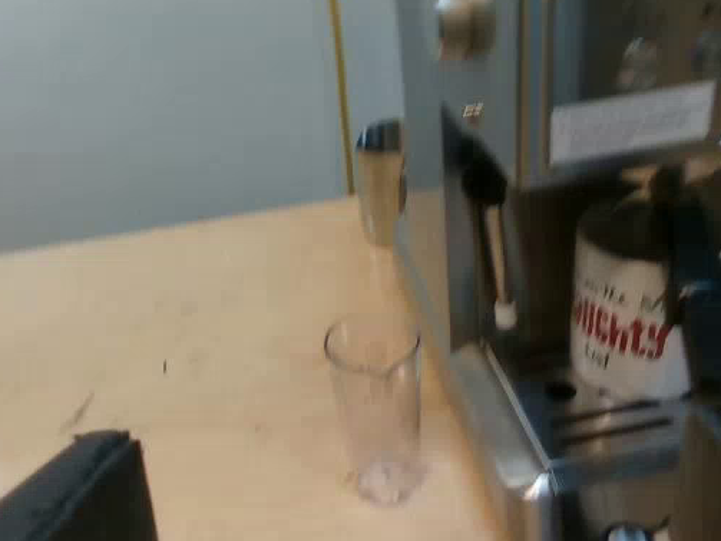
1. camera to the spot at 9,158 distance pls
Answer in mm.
Roughly 1193 mm from the viewpoint.
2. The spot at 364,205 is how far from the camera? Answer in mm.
Depth: 740 mm.
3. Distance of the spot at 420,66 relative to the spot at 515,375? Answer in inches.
I'd say 7 in.
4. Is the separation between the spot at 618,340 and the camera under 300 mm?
No
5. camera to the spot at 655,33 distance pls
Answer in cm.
Depth: 33 cm.
